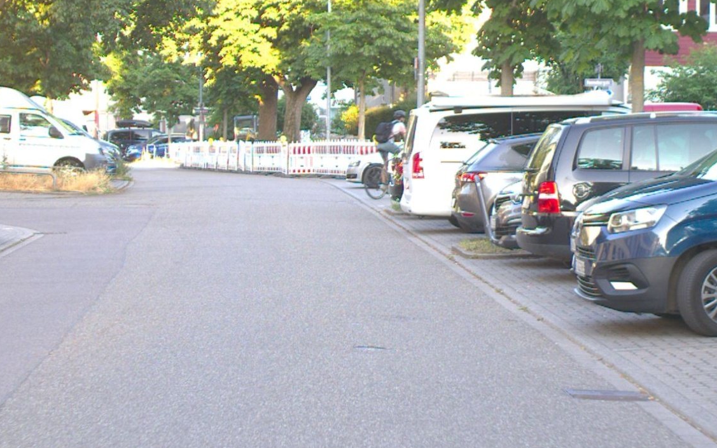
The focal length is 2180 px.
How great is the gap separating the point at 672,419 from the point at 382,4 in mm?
57895

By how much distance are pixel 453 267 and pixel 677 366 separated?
10428 mm

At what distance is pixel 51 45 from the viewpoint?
63.8 meters

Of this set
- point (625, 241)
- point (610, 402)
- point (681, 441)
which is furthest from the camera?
point (625, 241)

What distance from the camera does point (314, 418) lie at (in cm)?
1179

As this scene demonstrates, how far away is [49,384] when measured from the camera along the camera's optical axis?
1371 centimetres

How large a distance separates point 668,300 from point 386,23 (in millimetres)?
54016

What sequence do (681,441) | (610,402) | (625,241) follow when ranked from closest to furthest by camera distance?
(681,441) → (610,402) → (625,241)

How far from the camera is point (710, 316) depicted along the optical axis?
1579cm

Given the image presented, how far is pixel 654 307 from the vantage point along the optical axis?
1580 centimetres

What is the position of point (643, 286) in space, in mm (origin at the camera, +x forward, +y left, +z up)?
(15961, -2086, -453)

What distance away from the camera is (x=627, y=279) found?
16045 mm

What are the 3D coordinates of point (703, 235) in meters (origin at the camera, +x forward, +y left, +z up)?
(15.76, -2.49, -0.08)

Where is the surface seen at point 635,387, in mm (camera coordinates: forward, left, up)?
(13774, -1752, -1028)

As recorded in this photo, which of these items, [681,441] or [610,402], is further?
[610,402]

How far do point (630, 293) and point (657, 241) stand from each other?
1.57 ft

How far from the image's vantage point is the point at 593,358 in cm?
1563

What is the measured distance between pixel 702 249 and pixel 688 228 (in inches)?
7.3

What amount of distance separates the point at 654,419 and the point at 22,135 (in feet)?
143

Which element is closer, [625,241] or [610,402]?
[610,402]

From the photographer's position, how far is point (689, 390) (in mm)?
13471

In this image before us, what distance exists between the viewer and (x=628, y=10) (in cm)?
2546
